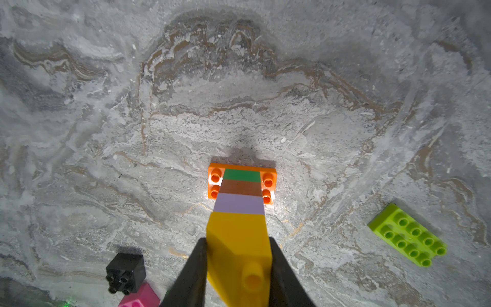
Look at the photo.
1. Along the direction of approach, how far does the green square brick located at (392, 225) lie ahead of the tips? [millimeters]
54
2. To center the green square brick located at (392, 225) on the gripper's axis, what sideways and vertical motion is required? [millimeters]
right by 146; down by 44
